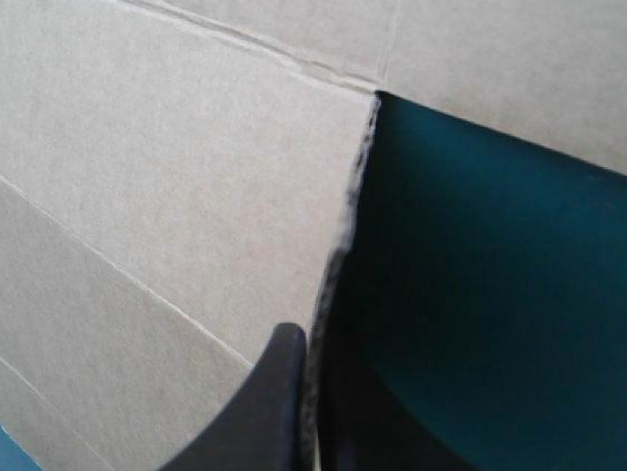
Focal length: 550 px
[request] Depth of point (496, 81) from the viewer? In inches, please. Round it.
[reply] The distance from the camera to point (496, 81) is 5 inches.
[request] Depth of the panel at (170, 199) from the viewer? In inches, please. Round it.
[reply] The distance from the camera to the panel at (170, 199) is 8 inches.
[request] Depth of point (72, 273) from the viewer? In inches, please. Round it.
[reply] The distance from the camera to point (72, 273) is 11 inches.
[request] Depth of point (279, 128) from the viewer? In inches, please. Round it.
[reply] The distance from the camera to point (279, 128) is 6 inches.
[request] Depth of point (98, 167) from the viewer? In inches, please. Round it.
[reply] The distance from the camera to point (98, 167) is 9 inches.
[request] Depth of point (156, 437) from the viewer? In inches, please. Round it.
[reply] The distance from the camera to point (156, 437) is 11 inches.
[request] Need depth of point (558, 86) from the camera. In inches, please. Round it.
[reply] The depth of point (558, 86) is 4 inches.
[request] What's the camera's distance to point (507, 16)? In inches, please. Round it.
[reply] In camera coordinates, point (507, 16) has a depth of 5 inches.
